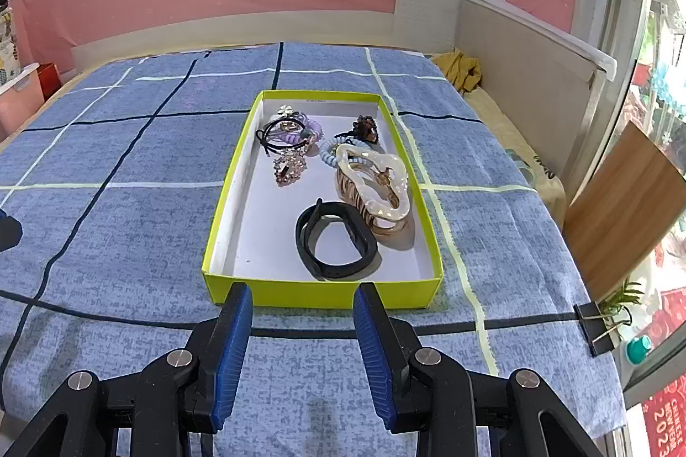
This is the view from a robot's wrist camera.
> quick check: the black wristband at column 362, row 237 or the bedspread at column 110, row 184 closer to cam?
black wristband
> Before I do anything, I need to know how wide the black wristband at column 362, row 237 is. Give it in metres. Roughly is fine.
0.05
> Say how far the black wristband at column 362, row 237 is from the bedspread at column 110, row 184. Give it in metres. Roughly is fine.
0.26
